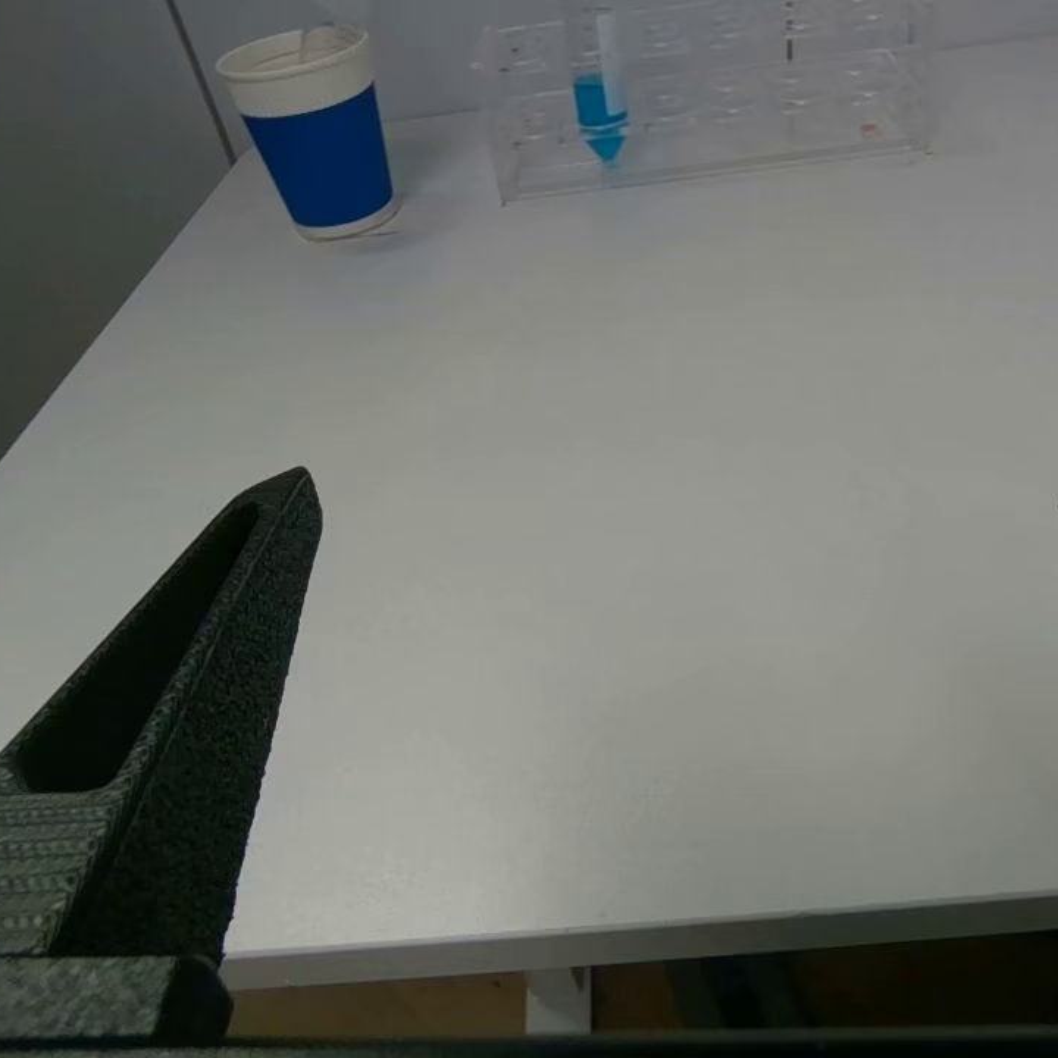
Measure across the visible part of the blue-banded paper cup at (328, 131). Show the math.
Actual size ≈ 6.3 cm
Edges: (257, 144), (381, 123)
Size in the image = √((381 - 257)² + (144 - 123)²) = 126 px
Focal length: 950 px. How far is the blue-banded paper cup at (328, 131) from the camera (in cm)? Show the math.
Distance from the camera = focal length · actual size / size in the image = 950 · 6.3 / 126 = 47.5 cm
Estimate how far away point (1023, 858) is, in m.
0.217
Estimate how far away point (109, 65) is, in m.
0.688
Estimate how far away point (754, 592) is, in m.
0.287
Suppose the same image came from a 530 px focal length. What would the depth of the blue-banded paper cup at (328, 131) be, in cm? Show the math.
Distance from the camera = focal length · actual size / size in the image = 530 · 6.3 / 126 = 26.5 cm
